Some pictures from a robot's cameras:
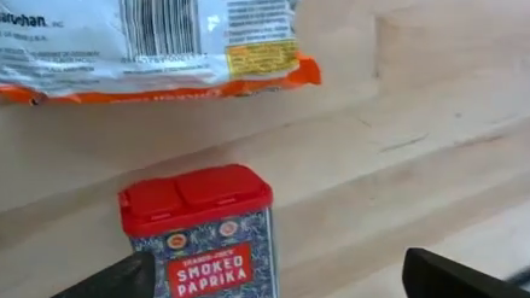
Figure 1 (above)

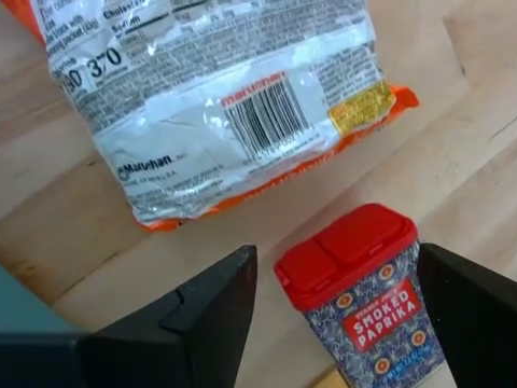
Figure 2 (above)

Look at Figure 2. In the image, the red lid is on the right.
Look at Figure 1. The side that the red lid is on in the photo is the left.
